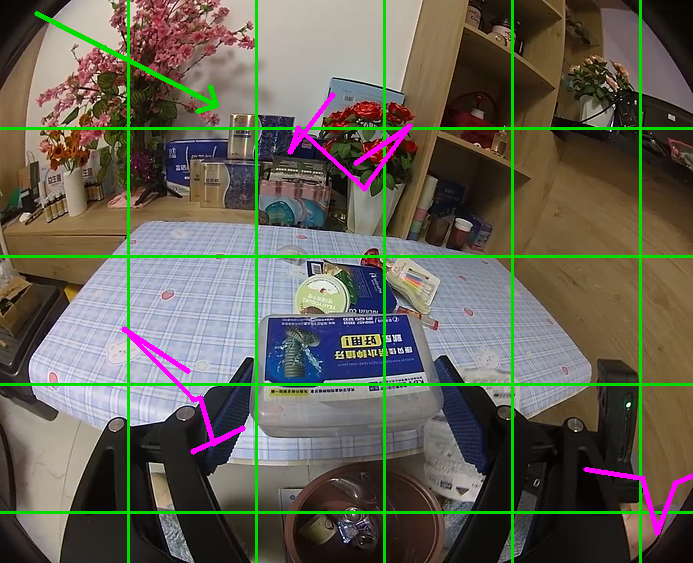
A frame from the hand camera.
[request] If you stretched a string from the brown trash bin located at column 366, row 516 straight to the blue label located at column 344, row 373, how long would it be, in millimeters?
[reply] 624 millimeters
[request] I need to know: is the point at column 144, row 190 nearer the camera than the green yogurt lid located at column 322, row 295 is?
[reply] no
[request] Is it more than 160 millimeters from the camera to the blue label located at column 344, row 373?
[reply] no
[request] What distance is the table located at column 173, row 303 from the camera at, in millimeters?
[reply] 388 millimeters
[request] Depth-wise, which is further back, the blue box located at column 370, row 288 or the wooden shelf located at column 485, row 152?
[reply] the wooden shelf
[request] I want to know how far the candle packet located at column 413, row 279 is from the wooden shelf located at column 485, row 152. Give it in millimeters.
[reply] 493 millimeters
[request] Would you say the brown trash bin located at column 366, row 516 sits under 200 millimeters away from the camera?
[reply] no
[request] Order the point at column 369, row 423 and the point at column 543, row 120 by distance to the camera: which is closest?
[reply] the point at column 369, row 423
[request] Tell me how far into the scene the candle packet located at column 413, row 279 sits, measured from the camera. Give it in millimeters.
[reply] 523 millimeters
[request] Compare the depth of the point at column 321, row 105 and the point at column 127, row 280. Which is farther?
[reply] the point at column 321, row 105
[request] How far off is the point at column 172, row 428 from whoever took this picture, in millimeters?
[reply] 61 millimeters
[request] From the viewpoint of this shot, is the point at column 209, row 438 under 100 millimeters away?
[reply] yes
